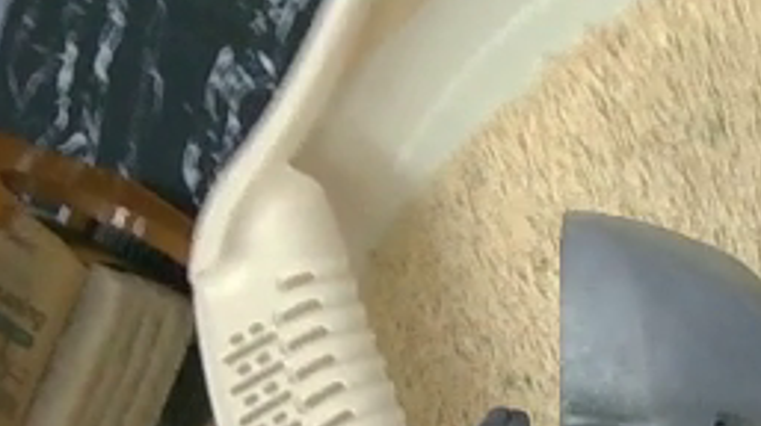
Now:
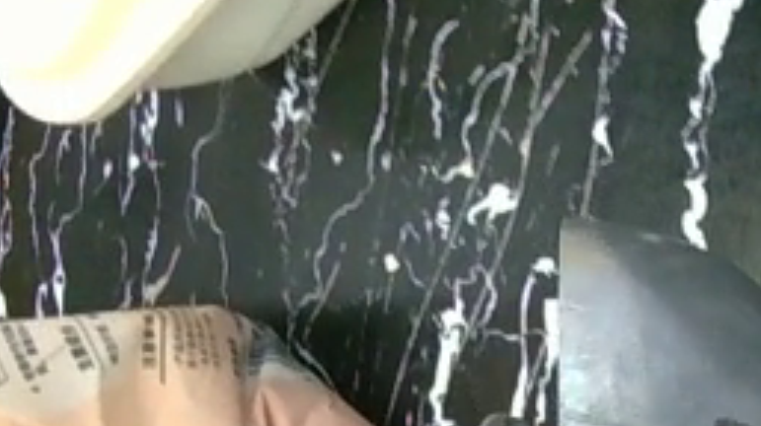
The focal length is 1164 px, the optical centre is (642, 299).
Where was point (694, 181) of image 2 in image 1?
out of view
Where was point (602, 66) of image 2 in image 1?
out of view
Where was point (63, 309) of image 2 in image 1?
out of view
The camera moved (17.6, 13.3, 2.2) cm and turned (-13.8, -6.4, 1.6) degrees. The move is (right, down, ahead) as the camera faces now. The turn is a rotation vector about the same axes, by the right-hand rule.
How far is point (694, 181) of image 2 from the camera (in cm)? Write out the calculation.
Same point in image 1: out of view, so can't triangulate
Depth by eye ≈ 34.4 cm
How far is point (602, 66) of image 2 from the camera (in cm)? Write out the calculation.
Same point in image 1: out of view, so can't triangulate
Depth by eye ≈ 36.2 cm
